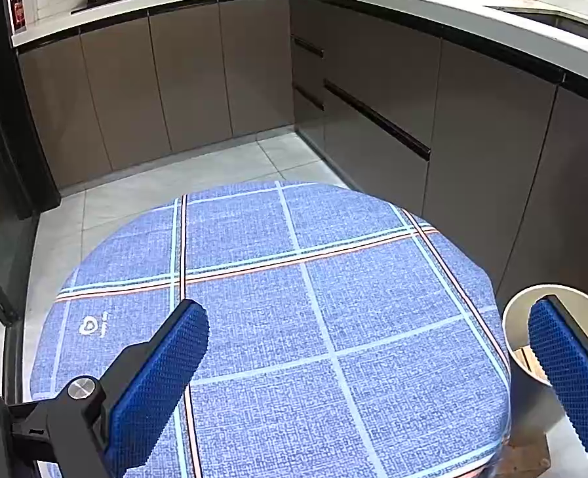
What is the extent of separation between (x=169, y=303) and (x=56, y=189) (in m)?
1.554

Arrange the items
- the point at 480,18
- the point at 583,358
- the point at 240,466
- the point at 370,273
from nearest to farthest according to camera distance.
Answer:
the point at 583,358, the point at 240,466, the point at 370,273, the point at 480,18

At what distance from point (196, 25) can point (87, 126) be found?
0.639m

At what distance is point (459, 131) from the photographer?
84.8 centimetres

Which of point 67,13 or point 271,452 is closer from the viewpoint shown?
point 271,452

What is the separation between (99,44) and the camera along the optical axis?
137.2cm

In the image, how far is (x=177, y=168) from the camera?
1.793 metres

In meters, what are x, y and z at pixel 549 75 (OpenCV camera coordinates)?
(0.440, -0.283, 0.560)

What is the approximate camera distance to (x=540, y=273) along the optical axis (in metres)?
0.744

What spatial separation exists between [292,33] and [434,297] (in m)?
1.535

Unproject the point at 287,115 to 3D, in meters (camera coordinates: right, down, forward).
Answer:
(-0.042, -0.588, 1.886)

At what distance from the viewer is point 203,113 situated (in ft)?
5.683

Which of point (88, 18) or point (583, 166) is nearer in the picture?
point (583, 166)

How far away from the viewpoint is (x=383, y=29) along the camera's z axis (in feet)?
3.226

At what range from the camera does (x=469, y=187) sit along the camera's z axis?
888mm

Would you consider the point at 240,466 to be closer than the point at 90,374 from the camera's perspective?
Yes

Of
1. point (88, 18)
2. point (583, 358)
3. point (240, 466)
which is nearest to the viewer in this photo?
point (583, 358)

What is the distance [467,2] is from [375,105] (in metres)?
0.447

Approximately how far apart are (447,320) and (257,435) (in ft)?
0.742

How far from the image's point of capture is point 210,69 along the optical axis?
1616mm

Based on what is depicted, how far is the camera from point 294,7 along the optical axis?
58.88 inches

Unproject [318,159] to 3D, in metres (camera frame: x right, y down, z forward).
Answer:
(0.103, -0.344, 1.737)

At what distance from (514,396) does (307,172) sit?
132.6 cm
